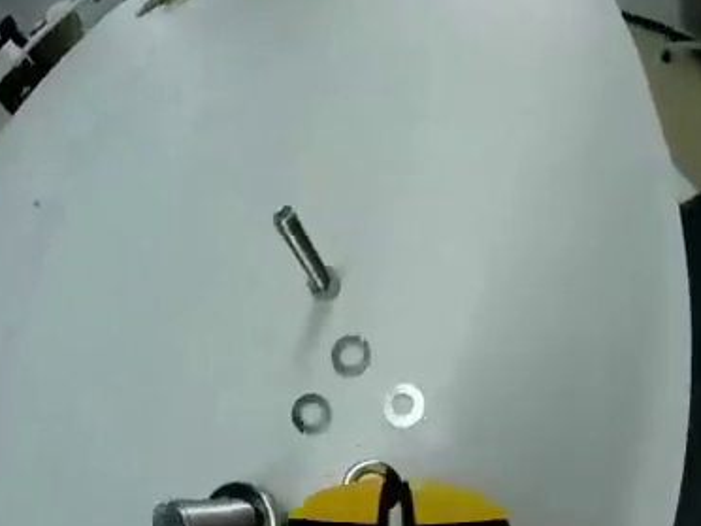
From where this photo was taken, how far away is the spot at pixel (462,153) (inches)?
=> I'd estimate 9.2 in.
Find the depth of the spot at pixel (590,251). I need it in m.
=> It's 0.184 m away.
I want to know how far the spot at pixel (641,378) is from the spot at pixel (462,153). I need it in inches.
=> Straight line: 6.5 in.
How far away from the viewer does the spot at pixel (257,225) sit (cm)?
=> Its depth is about 24.2 cm.
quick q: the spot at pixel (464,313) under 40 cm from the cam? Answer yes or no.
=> yes
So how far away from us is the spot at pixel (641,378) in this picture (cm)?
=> It's 14.6 cm away.
